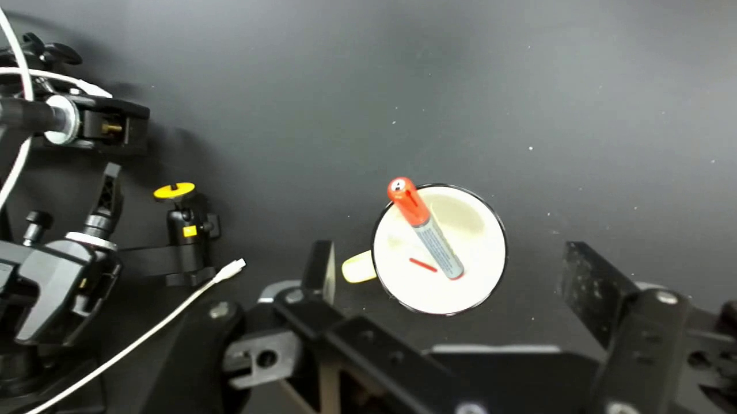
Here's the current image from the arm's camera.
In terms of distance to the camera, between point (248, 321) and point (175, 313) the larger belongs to point (175, 313).
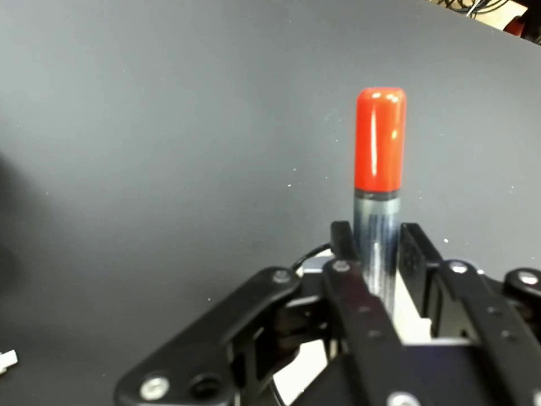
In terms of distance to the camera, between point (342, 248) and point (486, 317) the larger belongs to point (342, 248).
